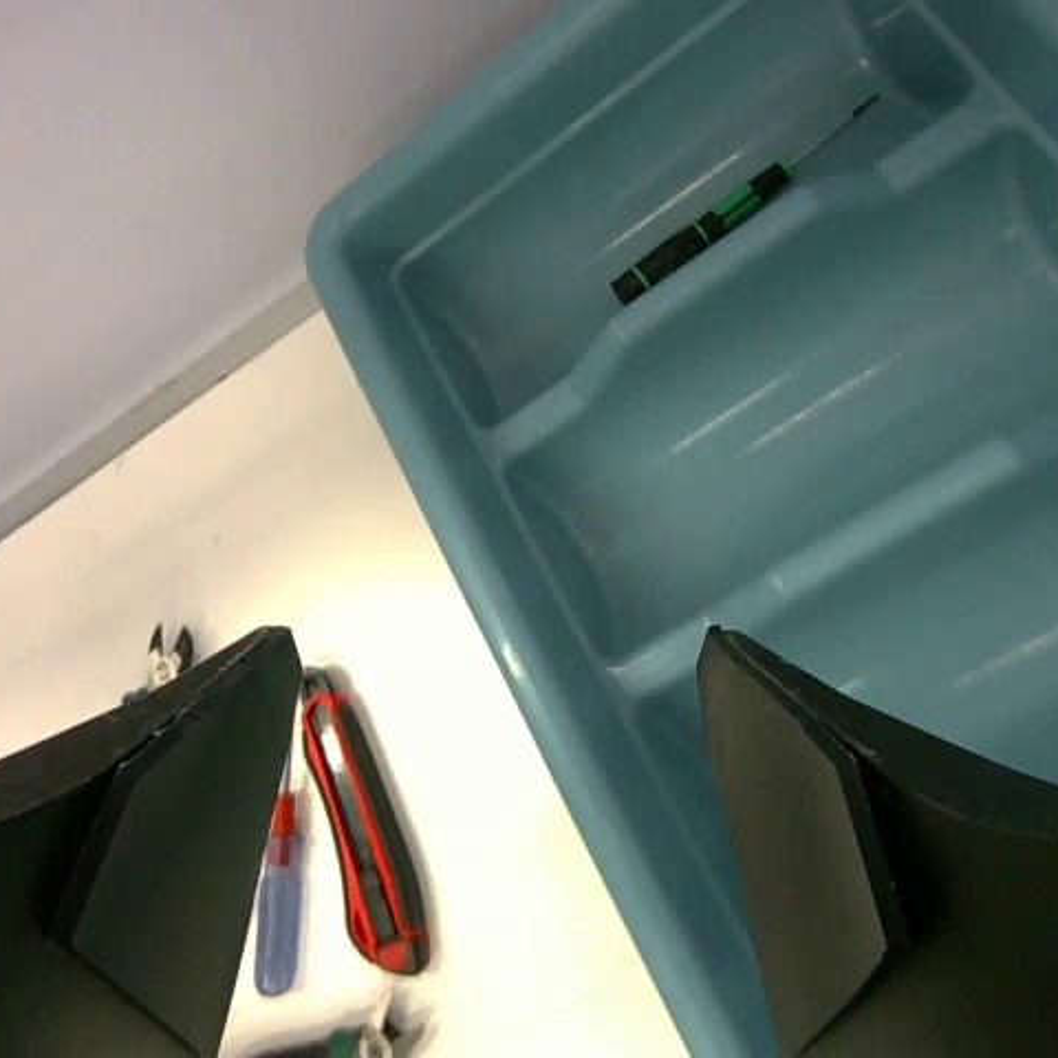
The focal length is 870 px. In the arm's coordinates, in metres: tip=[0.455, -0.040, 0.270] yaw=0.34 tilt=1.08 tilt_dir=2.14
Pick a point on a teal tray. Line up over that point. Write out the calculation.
Teal tray: pixel (457, 373)
Going straight down, the gripper lands at: (733, 669)
Error right in the picture: about -0.118 m
Error up in the picture: about 0.143 m
Picture right, in the arm's axes = (cos(yaw), sin(yaw)) = (cos(0.34), sin(0.34)) = (0.943, 0.333)
Picture up, in the arm's axes = (-sin(yaw), cos(yaw)) = (-0.333, 0.943)
Move = error right * picture right + error up * picture up = -0.118 * (0.943, 0.333) + 0.143 * (-0.333, 0.943) = (-0.159, 0.096) m
Goal = tip + move = (0.455, -0.040) + (-0.159, 0.096) = (0.296, 0.056) m
Distance to move = sqrt((-0.159)^2 + 0.096^2) = 0.186 m
Lined up already (within 0.02 m)? 0.186 >= 0.02, so no
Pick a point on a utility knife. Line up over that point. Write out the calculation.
Utility knife: pixel (366, 849)
Going straight down, the gripper lands at: (733, 669)
Error right in the picture: about -0.184 m
Error up in the picture: about -0.088 m
Picture right, in the arm's axes = (cos(yaw), sin(yaw)) = (cos(0.34), sin(0.34)) = (0.943, 0.333)
Picture up, in the arm's axes = (-sin(yaw), cos(yaw)) = (-0.333, 0.943)
Move = error right * picture right + error up * picture up = -0.184 * (0.943, 0.333) + (-0.088) * (-0.333, 0.943) = (-0.144, -0.144) m
Goal = tip + move = (0.455, -0.040) + (-0.144, -0.144) = (0.311, -0.184) m
Distance to move = sqrt((-0.144)^2 + (-0.144)^2) = 0.204 m
Lined up already (within 0.02 m)? 0.204 >= 0.02, so no
